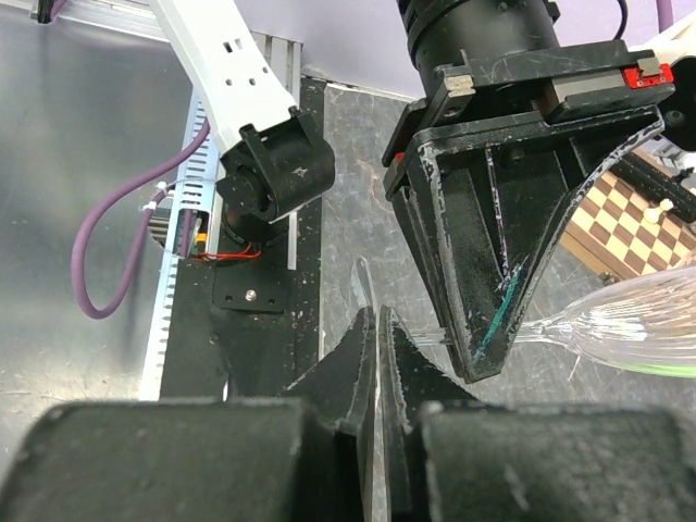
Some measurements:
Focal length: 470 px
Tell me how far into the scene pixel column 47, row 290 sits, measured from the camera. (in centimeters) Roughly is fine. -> 42 centimeters.
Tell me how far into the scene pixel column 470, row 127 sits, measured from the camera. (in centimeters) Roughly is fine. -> 16 centimeters.
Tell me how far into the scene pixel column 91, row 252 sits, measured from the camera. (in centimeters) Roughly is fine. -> 45 centimeters.
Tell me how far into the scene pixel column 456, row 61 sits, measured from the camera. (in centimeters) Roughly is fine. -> 18 centimeters.
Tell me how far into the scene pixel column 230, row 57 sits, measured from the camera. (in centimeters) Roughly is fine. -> 37 centimeters.
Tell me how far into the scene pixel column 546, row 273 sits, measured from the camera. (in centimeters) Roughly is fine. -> 59 centimeters.
